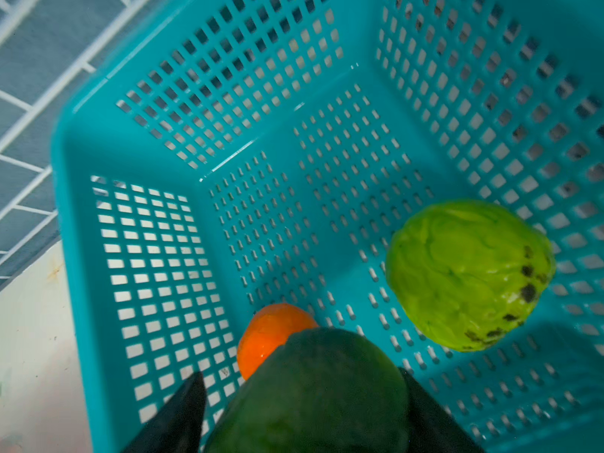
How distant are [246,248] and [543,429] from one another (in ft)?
0.730

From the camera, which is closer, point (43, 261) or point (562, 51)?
point (562, 51)

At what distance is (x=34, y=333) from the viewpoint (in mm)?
295

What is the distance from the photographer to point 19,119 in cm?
22.1

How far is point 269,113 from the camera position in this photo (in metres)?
0.228

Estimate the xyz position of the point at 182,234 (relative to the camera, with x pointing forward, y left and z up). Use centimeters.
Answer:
(21.1, 10.1, -0.7)

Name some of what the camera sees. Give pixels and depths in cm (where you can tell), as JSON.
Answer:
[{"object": "orange fruit", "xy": [267, 333], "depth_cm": 15.2}, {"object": "basket", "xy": [145, 255], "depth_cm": 17.5}, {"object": "dark fruit", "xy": [310, 400]}]

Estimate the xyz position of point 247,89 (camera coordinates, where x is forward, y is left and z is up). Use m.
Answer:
(0.207, 0.044, 0.103)

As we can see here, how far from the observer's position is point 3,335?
314 millimetres

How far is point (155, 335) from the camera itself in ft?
0.508

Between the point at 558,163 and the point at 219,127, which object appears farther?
the point at 219,127

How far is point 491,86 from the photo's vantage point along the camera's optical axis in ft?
0.437

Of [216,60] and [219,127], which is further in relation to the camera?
[219,127]

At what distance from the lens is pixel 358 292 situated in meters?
0.190

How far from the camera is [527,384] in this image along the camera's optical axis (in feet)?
0.503

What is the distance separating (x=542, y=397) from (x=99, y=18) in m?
0.388

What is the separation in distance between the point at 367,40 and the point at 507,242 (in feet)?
0.570

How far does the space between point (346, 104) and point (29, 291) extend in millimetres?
436
